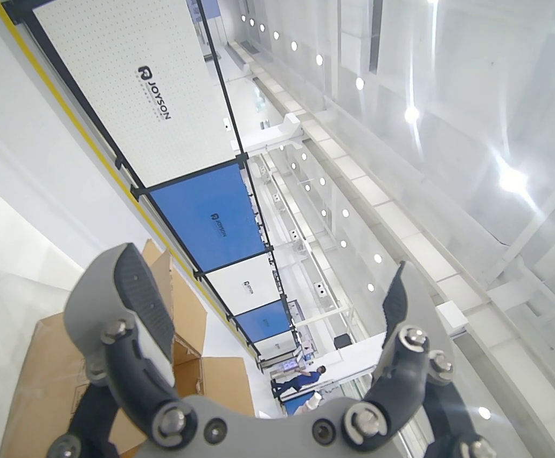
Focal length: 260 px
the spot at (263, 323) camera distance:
5.202 m
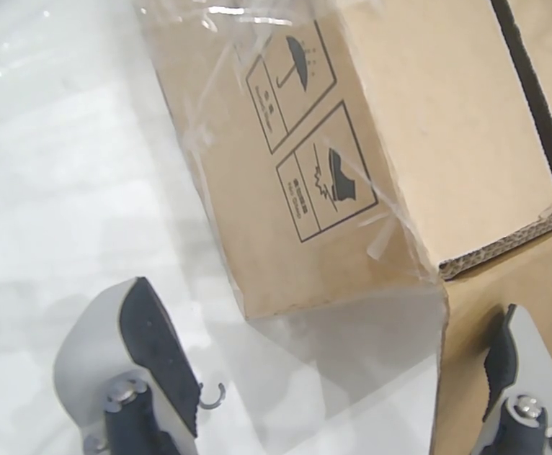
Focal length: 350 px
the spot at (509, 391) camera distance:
0.072 m
